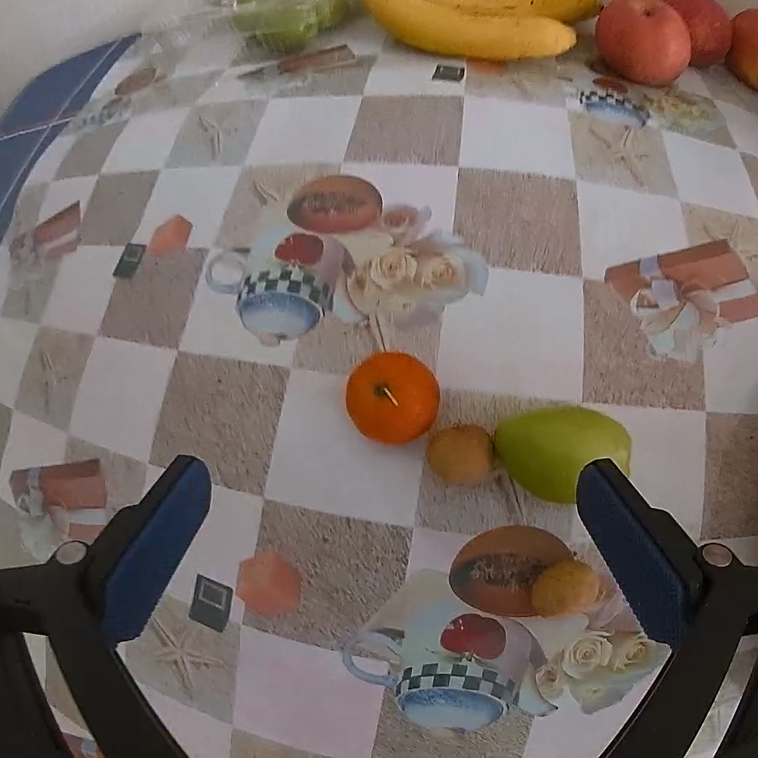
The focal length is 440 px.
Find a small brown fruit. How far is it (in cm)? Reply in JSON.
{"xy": [460, 453], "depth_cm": 15.8}
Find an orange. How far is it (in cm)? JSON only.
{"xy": [391, 392], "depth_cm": 16.4}
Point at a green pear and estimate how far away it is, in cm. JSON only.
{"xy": [544, 447], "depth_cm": 14.6}
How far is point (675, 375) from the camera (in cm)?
17.8
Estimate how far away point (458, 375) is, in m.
0.19
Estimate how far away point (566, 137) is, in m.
0.23
